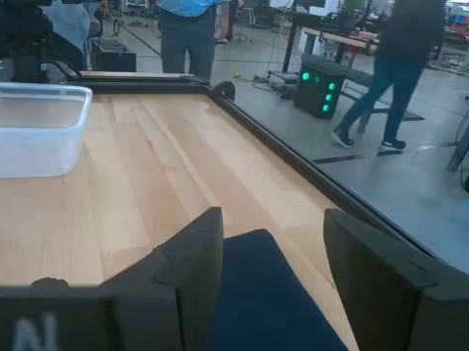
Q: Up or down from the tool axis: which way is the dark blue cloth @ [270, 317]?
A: down
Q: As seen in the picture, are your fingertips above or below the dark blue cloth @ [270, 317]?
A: above
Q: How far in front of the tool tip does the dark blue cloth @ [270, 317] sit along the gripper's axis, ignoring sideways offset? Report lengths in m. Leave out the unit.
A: 0.081
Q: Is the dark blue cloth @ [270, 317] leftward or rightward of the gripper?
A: right
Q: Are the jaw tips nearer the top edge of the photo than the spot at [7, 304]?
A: yes
